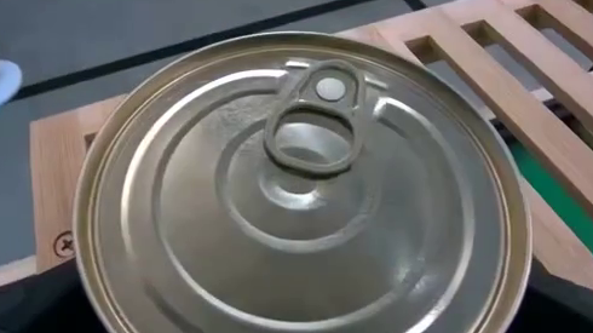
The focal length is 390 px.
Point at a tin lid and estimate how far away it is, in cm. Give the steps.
Pixel: (305, 212)
Edges: (75, 216), (527, 216)
Span in pixels = 527 - 75 = 452 px
Physical span: about 9.2 cm
Depth = focal length * physical span / span in pixels = 390 * 9.2 / 452 = 7.9 cm
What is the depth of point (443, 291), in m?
0.073
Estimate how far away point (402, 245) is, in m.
0.077
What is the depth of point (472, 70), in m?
0.154
